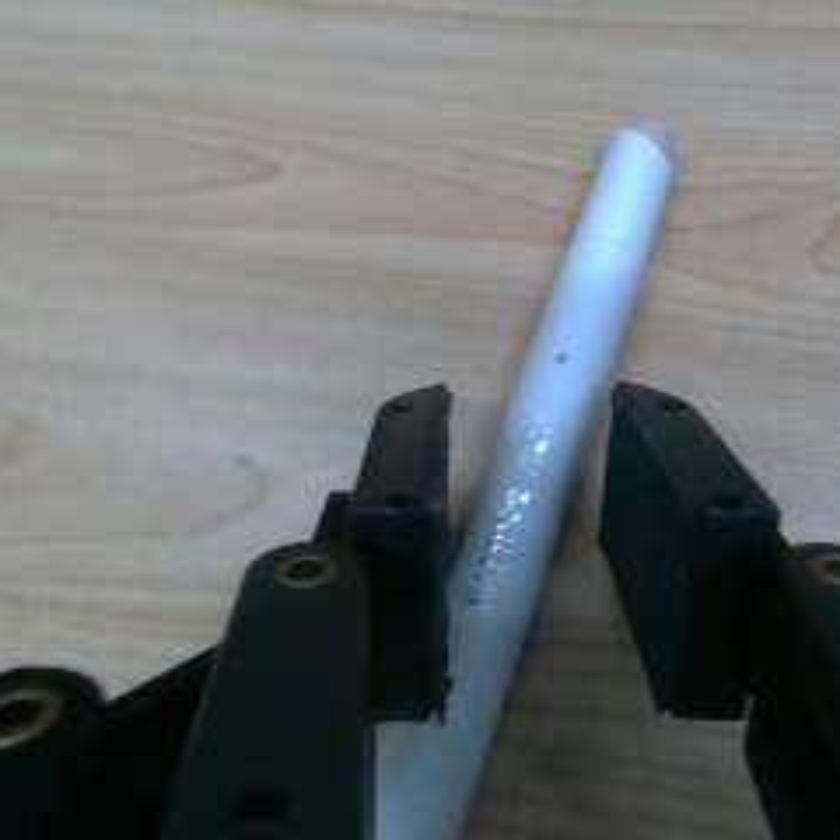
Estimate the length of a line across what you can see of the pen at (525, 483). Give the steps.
Physical size ≈ 1.1 cm
Opposite edges: (489, 471), (568, 498)
Size in the image = √((568 - 489)² + (498 - 471)²) = 83 px
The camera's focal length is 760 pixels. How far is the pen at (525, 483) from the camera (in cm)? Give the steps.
Depth = focal length × physical size / size in the image = 760 × 1.1 / 83 = 10.1 cm
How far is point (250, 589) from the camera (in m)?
0.07
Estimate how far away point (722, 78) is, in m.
0.15
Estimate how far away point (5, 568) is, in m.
0.11
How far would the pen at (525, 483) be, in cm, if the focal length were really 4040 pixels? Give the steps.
Depth = focal length × physical size / size in the image = 4040 × 1.1 / 83 = 53.5 cm
